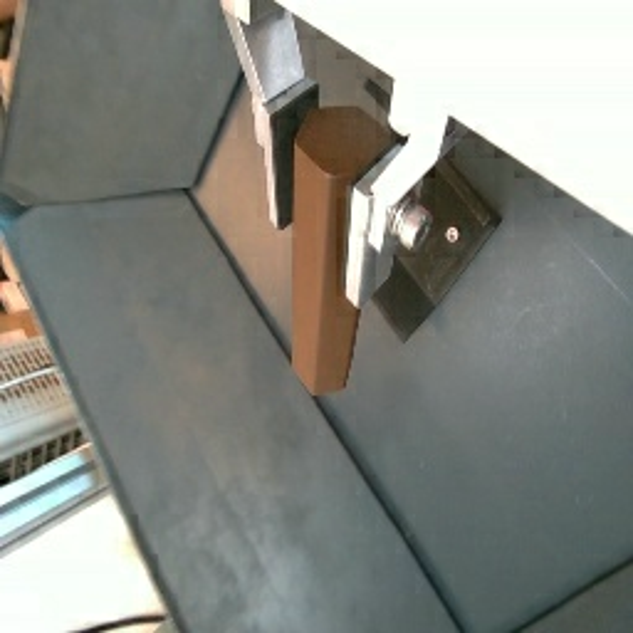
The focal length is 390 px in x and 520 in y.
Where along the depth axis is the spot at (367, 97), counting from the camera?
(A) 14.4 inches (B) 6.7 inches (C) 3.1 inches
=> A
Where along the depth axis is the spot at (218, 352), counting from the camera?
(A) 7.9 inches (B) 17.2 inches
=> B
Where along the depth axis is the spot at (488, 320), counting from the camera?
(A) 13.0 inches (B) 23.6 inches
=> A
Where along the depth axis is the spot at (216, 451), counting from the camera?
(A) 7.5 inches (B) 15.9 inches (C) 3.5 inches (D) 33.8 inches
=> B
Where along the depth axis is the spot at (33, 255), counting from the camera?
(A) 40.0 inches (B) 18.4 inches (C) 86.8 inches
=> B
